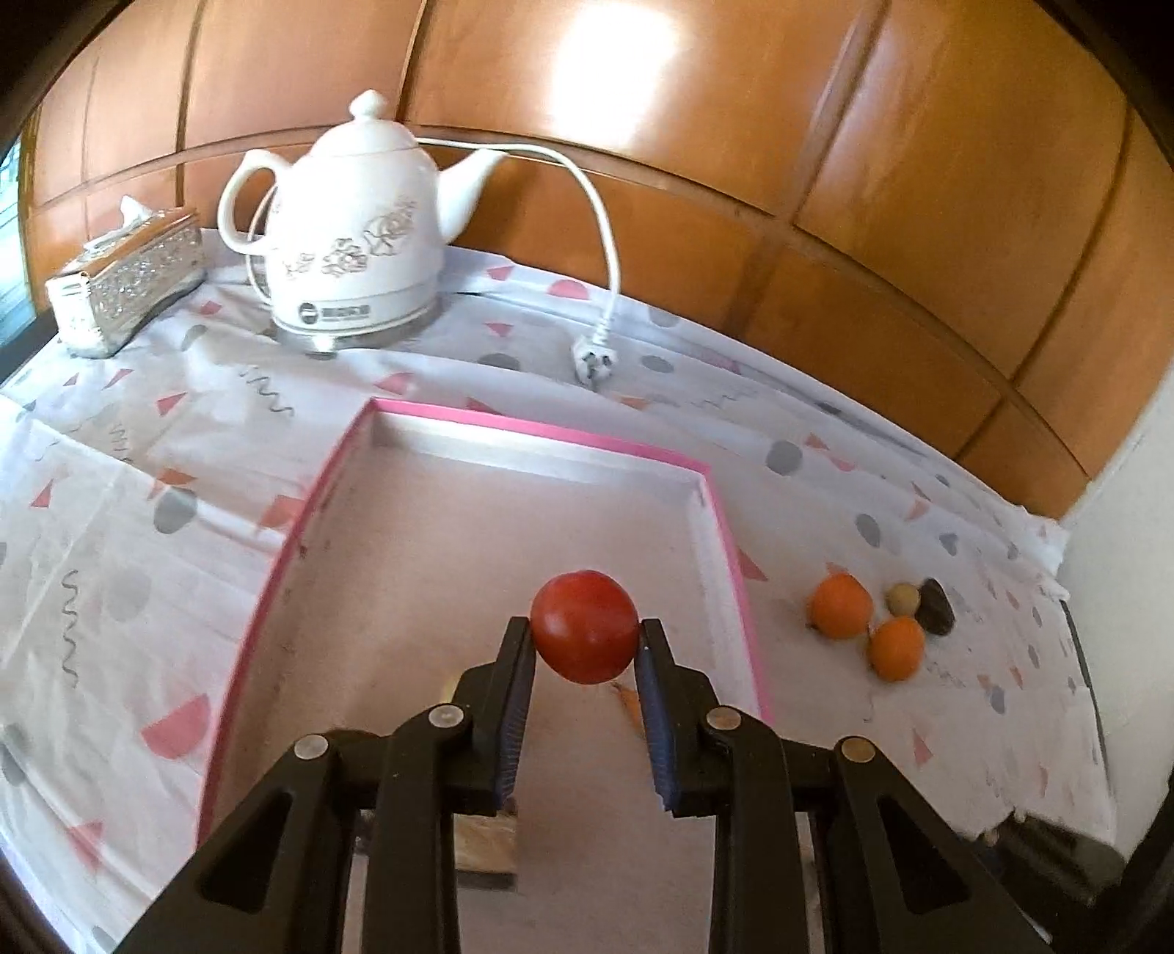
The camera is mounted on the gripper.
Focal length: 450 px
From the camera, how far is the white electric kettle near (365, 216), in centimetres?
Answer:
That's 22.2 cm.
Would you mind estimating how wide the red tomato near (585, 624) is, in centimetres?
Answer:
Best guess: 2.7 cm.
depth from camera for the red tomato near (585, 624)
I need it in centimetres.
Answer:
Roughly 10.8 cm from the viewpoint.
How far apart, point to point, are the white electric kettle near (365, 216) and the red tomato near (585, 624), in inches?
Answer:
roughly 11.2 in
